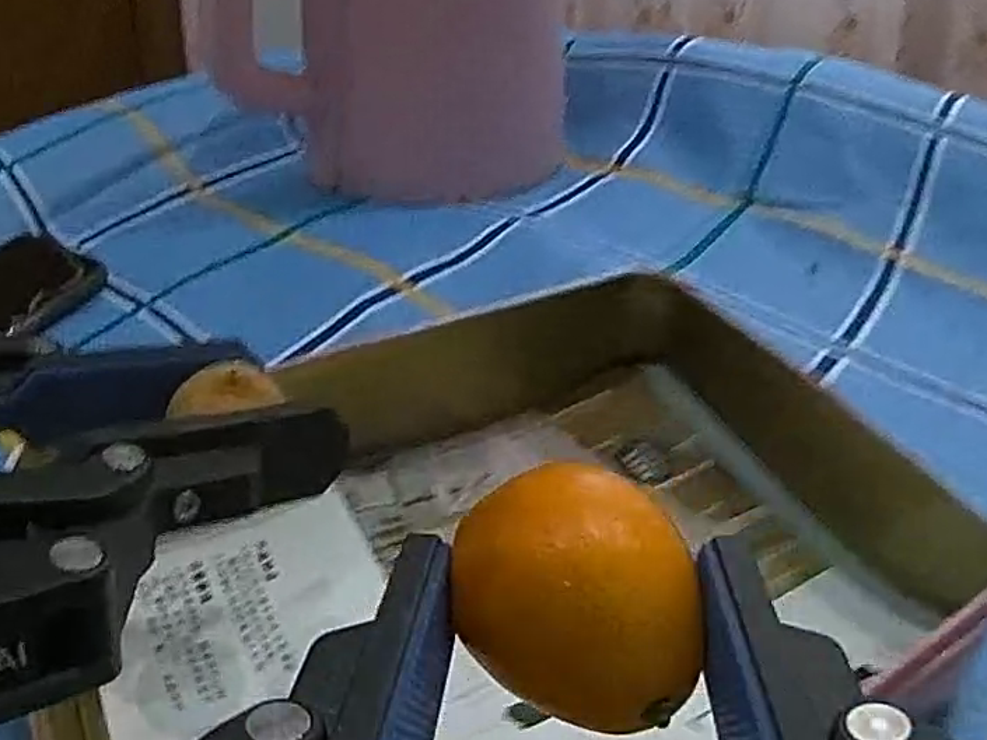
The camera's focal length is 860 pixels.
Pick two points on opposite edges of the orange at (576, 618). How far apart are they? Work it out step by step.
True span ≈ 3.6 cm
Opposite edges: (576, 463), (576, 725)
Span in pixels = 725 - 463 = 262 px
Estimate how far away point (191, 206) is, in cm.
38.9
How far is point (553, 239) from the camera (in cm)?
37.2
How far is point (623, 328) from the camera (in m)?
0.272
